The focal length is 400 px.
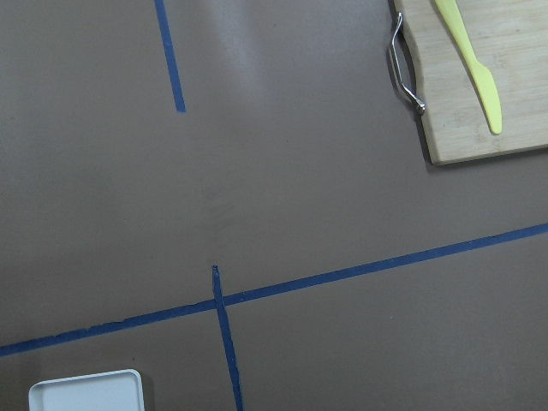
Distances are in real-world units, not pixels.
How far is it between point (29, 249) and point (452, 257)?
43.8cm

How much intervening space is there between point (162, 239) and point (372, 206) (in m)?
0.224

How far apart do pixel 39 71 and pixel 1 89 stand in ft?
0.145

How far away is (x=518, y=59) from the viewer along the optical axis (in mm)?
435

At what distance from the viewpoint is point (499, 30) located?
438mm

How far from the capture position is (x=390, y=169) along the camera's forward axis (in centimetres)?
43.1

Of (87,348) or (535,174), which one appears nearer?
(87,348)

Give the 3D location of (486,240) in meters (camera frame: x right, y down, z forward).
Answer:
(0.227, 0.035, 0.426)

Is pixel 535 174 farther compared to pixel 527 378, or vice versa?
pixel 535 174

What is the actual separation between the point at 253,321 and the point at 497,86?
0.362 m

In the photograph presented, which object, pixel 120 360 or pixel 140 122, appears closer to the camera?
pixel 120 360

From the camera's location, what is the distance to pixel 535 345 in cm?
41.5

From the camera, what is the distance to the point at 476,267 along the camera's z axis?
0.422 m

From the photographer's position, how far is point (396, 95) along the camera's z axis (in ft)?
1.447

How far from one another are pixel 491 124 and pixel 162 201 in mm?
358

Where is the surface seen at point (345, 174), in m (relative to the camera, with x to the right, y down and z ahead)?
(0.076, -0.036, 0.428)

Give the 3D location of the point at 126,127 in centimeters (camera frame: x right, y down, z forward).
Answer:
(-15.7, -8.6, 42.3)

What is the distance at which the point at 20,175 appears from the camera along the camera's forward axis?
0.412 m

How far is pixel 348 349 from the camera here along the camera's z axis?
1.332 feet

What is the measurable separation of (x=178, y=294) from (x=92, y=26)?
12.04 inches

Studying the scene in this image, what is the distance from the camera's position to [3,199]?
0.409m
